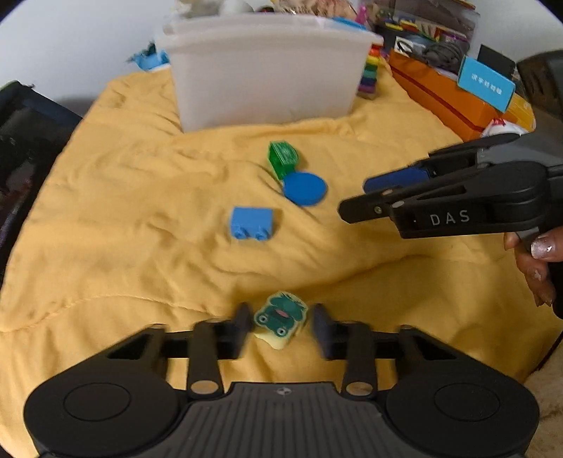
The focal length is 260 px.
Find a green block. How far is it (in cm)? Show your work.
Position in the image: (283, 156)
Opposite edges: (270, 164), (296, 151)
Size in pixels = sqrt((296 - 270)^2 + (164 - 151)^2) = 29 px
Physical size ≈ 2.7 cm
Distance from the camera = focal length * physical size / size in pixels = 260 * 2.7 / 29 = 24.2 cm
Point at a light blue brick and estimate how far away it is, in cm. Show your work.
Position in the image: (252, 223)
Opposite edges: (229, 223), (273, 224)
Size in pixels = sqrt((273 - 229)^2 + (224 - 223)^2) = 44 px
Physical size ≈ 3.1 cm
Distance from the camera = focal length * physical size / size in pixels = 260 * 3.1 / 44 = 18.3 cm
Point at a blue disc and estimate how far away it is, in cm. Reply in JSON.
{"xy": [304, 188], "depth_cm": 22.1}
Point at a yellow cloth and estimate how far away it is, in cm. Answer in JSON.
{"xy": [140, 211], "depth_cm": 19.6}
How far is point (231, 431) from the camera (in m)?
0.046
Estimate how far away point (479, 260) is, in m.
0.190
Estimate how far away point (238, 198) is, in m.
0.216
